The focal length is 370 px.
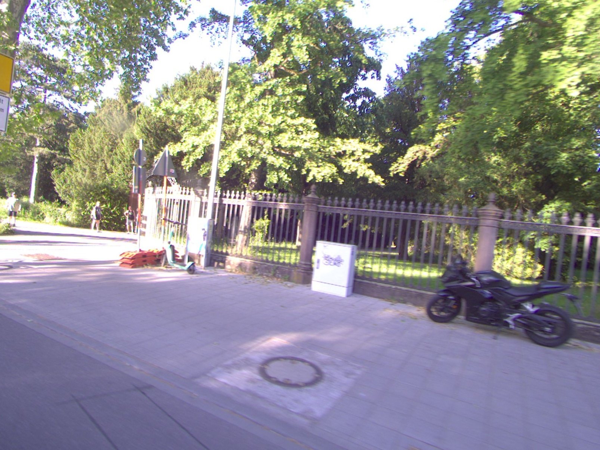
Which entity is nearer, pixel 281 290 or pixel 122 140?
pixel 281 290

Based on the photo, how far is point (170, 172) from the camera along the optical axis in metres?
9.94

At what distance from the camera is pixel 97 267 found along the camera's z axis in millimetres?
8507

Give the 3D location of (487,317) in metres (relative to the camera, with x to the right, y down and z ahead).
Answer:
(2.89, 1.37, 5.82)

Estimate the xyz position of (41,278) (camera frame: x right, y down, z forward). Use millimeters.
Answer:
(-5026, 998, 6939)

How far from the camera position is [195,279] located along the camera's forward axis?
812 cm

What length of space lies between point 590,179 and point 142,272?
70.7ft

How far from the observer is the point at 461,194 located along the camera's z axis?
18.5m

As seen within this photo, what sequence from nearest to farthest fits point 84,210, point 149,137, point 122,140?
point 84,210 < point 149,137 < point 122,140

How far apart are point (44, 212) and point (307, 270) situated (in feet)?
106

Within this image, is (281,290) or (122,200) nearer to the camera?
(281,290)

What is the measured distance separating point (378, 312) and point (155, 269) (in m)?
5.43

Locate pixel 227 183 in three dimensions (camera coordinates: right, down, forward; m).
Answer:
(-6.30, -3.46, 31.99)

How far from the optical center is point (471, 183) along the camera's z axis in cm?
1853

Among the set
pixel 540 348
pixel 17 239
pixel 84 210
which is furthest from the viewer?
pixel 84 210

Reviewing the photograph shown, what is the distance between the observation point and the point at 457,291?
5866 mm

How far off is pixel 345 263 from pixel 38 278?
6.03m

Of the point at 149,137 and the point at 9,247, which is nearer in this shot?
the point at 9,247

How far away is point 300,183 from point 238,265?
16716 mm

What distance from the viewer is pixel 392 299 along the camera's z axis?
7.61 meters

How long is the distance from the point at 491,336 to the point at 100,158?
42746 mm

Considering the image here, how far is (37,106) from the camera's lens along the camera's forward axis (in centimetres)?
1266

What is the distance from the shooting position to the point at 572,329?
17.7ft
